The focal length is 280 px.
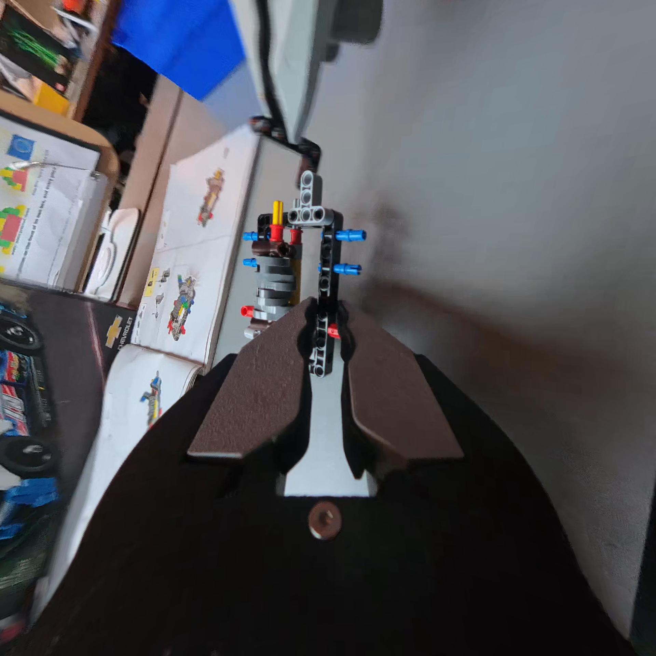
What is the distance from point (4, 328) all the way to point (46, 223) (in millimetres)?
173

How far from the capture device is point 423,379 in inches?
3.35

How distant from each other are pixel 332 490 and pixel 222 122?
426 millimetres

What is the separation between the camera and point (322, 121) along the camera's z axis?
0.234m

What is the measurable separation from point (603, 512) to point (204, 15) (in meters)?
0.508

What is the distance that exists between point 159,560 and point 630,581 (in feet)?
0.474

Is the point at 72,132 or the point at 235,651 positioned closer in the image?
the point at 235,651

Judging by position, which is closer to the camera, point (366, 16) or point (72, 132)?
point (366, 16)

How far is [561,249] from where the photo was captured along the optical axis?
0.398 feet

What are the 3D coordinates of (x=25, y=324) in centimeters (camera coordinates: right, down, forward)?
(-33.0, -0.4, 30.1)

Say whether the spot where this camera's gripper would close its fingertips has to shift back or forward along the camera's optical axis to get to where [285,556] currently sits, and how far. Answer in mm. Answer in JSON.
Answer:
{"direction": "back", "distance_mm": 107}

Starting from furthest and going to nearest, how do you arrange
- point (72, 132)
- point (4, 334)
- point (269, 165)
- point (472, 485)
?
point (72, 132)
point (4, 334)
point (269, 165)
point (472, 485)

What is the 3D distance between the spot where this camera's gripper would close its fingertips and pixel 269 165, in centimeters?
19.5

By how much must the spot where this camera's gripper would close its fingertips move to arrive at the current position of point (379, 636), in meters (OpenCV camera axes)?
(0.007, 0.058, -0.114)

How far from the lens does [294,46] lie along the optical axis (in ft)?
0.359

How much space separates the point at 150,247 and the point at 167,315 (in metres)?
0.169

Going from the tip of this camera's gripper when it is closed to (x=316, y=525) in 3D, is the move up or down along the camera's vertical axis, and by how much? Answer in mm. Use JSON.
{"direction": "down", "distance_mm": 52}

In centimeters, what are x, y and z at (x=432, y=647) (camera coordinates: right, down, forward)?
(1.4, 4.3, 3.7)

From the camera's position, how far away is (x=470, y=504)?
0.182ft

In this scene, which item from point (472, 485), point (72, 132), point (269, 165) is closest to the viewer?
point (472, 485)

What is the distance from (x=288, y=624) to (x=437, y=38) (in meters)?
0.283

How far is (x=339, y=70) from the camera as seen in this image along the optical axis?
0.768ft

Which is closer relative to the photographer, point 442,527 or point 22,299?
point 442,527

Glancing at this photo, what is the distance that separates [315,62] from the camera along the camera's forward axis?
114 mm

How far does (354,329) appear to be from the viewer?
4.22 inches

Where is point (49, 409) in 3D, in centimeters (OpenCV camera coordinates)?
(-33.8, 9.8, 33.3)

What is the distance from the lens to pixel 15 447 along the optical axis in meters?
0.320
